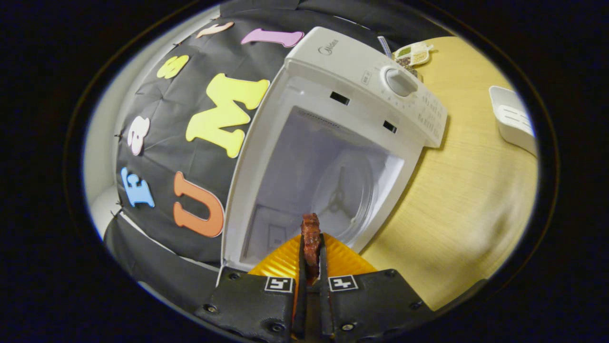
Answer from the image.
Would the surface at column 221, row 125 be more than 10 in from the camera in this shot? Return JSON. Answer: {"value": true}
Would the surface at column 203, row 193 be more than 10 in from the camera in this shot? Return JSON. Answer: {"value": true}
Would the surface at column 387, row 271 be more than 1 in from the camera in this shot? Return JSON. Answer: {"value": true}
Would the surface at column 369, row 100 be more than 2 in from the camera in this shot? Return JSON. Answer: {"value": true}
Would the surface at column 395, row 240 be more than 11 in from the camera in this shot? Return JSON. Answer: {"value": false}
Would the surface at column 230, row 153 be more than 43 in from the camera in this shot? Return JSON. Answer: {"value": false}
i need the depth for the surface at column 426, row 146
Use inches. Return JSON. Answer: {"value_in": 7.2}
